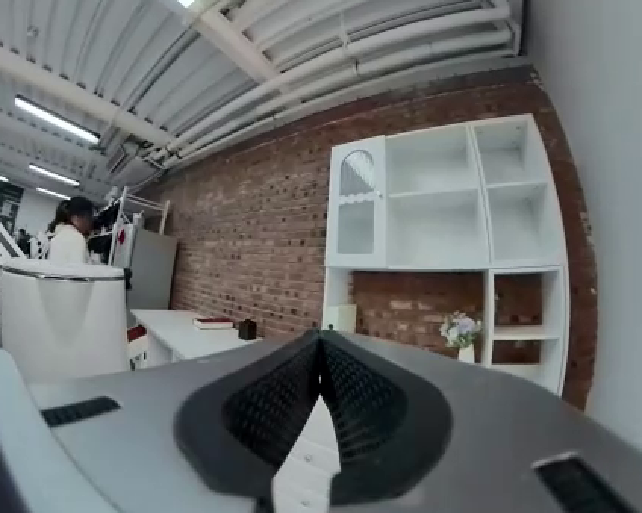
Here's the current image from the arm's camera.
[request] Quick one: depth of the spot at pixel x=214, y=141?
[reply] 2.13 meters.
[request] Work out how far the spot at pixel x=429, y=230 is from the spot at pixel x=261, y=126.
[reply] 1.72 meters.
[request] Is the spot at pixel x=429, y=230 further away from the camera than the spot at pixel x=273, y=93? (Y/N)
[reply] N.
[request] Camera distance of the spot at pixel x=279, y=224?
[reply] 1.73 meters.
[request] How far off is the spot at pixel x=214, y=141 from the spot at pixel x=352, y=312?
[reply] 2.22 meters.
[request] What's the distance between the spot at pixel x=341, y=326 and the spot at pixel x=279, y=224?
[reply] 0.97 meters.
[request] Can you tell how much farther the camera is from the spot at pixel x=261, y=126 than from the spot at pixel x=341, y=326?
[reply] 0.78 meters.
